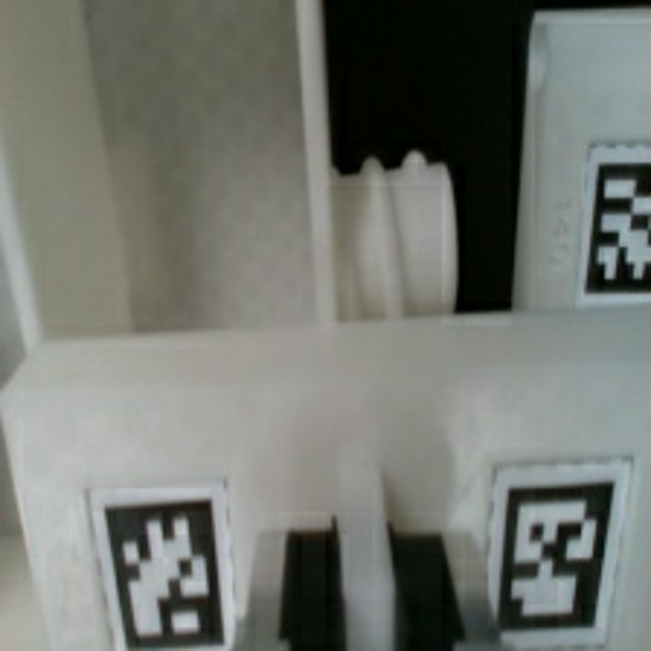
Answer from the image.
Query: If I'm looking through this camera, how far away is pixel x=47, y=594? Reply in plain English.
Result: Measured from the camera, pixel x=47, y=594 is 7.9 centimetres away.
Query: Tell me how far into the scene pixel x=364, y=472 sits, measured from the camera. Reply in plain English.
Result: The distance between the lens and pixel x=364, y=472 is 7.3 centimetres.
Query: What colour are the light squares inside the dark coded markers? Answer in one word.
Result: White
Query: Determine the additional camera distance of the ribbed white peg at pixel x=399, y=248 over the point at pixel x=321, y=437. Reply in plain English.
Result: The depth of the ribbed white peg at pixel x=399, y=248 exceeds that of the point at pixel x=321, y=437 by 2.0 centimetres.
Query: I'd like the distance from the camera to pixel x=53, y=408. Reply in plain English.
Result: In this image, the depth of pixel x=53, y=408 is roughly 7.2 centimetres.
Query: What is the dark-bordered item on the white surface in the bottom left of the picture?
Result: It is a rectangular black-and-white coded marker, similar to a small QR code.
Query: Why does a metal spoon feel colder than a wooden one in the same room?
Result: Metal conducts heat away from your hand faster than wood does.
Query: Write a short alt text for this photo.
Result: A close-up of pale plastic parts with black-and-white coded markers, with a gripper at the bottom and a ridged white cylinder behind.
